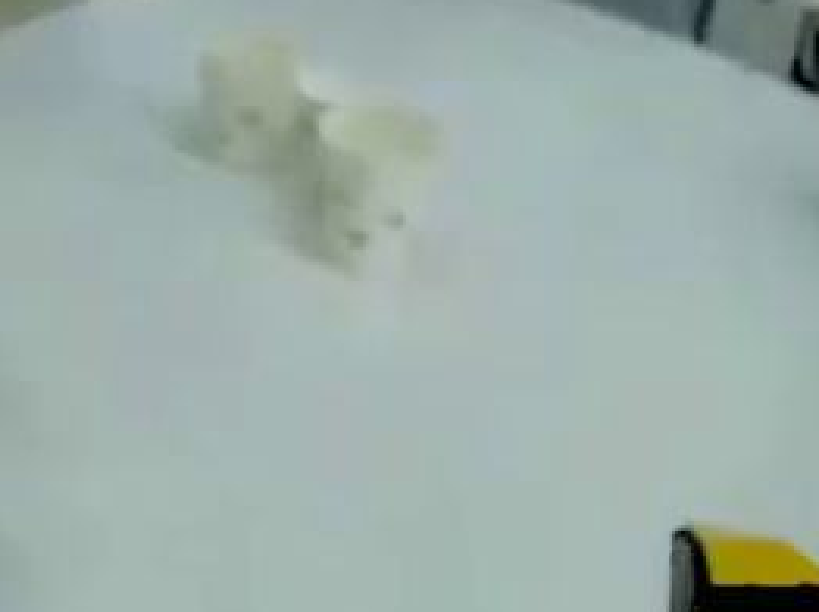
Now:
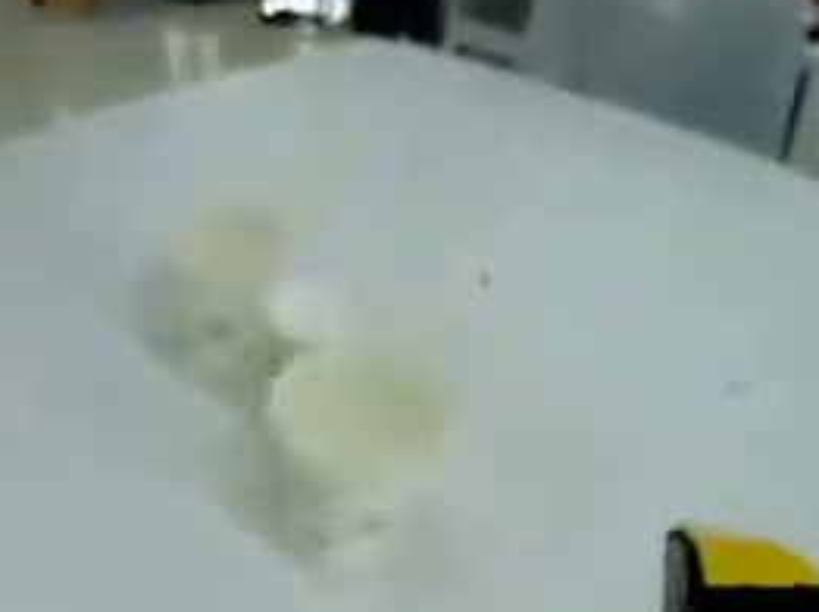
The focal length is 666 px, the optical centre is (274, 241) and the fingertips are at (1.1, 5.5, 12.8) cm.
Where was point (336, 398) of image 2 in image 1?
[365, 125]
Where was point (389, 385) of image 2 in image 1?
[403, 121]
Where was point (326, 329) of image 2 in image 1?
[347, 97]
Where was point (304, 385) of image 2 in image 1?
[342, 119]
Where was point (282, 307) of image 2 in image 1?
[309, 87]
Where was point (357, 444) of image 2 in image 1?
[383, 152]
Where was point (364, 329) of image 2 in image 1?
[370, 99]
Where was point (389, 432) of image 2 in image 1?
[405, 149]
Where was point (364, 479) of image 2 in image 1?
[388, 177]
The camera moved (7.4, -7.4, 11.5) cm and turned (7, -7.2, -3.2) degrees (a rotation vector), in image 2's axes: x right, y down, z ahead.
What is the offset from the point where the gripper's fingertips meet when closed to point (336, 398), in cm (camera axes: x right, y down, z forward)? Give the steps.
Same point in image 1: (365, 125)
Lens distortion: small
Without the rotation = (365, 125) rotated by (-7, 7.2, 3.2) degrees = (455, 213)
Shift in y = 213 − 398 = -185 px
Pixels from centre = 213 − 241 = -28 px
Depth = (focal length × move down − pixels from centre × move ahead) ÷ shift = (666 × (-7.4) − (-28) × 11.5) ÷ (-185) = (-4928.4 − (-322)) ÷ (-185) = -4606.4 ÷ (-185) = 24.9 cm
Right of the camera = (x − centre x) × depth ÷ focal length = (336 − 274) × 24.9 ÷ 666 = 2.3 cm
Down from the camera = (y − centre y) × depth ÷ focal length = (398 − 241) × 24.9 ÷ 666 = 5.9 cm
From the fingertips = (right, down, depth) − fingertips = (2.3, 5.9, 24.9) − (1.1, 5.5, 12.8) = (1.2, 0.4, 12.1) cm
Between the fingers? no
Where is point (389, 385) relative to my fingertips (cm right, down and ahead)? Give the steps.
Same point in image 1: (403, 121)
Lens distortion: small
Without the rotation = (403, 121) rotated by (-7, 7.2, 3.2) degrees = (494, 211)
Shift in y = 211 − 385 = -174 px
Pixels from centre = 211 − 241 = -30 px
Depth = (focal length × move down − pixels from centre × move ahead) ÷ shift = (666 × (-7.4) − (-30) × 11.5) ÷ (-174) = (-4928.4 − (-345)) ÷ (-174) = -4583.4 ÷ (-174) = 26.3 cm
Right of the camera ≈ 4.6 cm
Down from the camera ≈ 5.9 cm
From the fingertips = (right, down, depth) − fingertips = (4.6, 5.9, 26.3) − (1.1, 5.5, 12.8) = (3.5, 0.4, 13.5) cm
Between the fingers? no
